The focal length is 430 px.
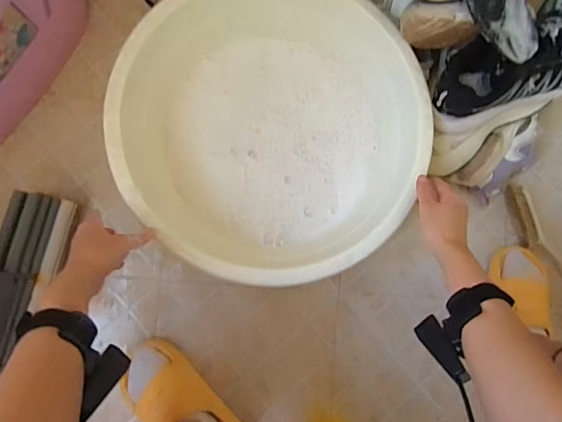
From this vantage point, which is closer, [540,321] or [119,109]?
[119,109]

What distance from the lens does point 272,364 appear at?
72.7 centimetres

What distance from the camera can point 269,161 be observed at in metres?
0.69

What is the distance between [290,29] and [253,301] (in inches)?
17.71

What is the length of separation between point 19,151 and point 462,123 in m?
0.70

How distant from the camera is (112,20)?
2.465ft

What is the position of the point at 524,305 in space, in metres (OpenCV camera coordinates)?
(0.406, 0.157, 0.685)

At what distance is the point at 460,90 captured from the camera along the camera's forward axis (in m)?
0.57

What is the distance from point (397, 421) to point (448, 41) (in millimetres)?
615

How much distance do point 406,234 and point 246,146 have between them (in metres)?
0.32

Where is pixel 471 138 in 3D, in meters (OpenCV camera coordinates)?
(0.308, -0.116, 0.663)

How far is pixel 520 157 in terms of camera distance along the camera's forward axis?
26.99 inches

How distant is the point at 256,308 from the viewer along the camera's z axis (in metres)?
0.74

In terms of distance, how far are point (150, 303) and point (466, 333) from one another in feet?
1.66

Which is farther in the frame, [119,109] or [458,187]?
[458,187]

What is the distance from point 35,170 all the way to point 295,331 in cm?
50.5

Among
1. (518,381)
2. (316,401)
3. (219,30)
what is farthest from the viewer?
(316,401)

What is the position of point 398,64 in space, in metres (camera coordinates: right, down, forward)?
(0.173, -0.214, 0.610)

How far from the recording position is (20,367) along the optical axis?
0.35 meters

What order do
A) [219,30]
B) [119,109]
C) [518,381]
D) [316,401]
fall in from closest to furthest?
[518,381]
[119,109]
[219,30]
[316,401]

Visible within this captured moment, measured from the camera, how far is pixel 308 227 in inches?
27.04

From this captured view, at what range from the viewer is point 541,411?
0.31 m

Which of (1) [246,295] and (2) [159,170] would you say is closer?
(2) [159,170]
